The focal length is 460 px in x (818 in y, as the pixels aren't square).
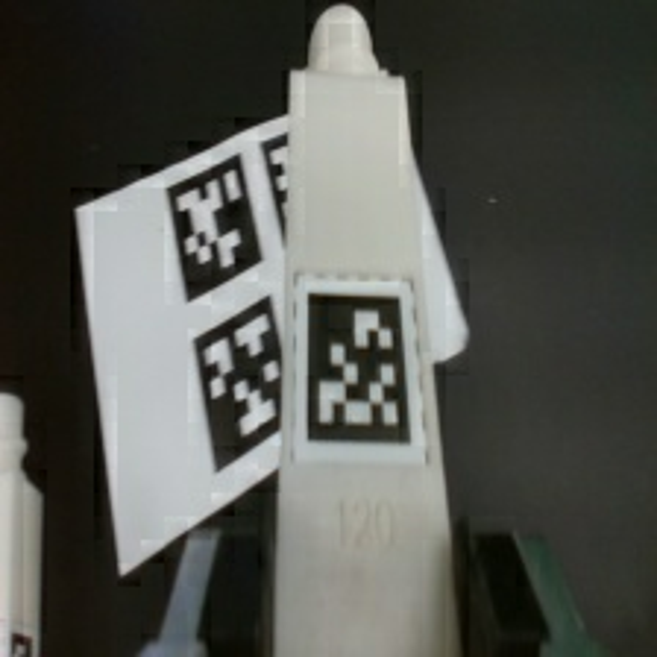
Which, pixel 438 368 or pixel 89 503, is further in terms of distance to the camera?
pixel 438 368

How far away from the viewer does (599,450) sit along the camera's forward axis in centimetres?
28.2

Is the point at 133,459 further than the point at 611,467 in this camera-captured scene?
No

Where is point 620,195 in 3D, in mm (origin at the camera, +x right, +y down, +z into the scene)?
(205, -52, 332)

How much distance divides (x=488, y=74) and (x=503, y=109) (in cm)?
2.0

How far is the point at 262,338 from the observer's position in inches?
10.82

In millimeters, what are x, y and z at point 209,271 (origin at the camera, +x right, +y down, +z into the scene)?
(-75, -18, 282)

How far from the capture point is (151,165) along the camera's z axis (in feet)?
0.969

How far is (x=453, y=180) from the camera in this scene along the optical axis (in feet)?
1.048

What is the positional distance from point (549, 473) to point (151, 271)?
0.247 m

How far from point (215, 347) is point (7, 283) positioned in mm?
120

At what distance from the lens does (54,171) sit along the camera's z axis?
28.7 centimetres

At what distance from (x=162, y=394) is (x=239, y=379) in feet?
0.138

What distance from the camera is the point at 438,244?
30.6cm

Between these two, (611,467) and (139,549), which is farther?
(611,467)

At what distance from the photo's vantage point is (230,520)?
249mm

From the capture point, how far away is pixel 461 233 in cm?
31.0
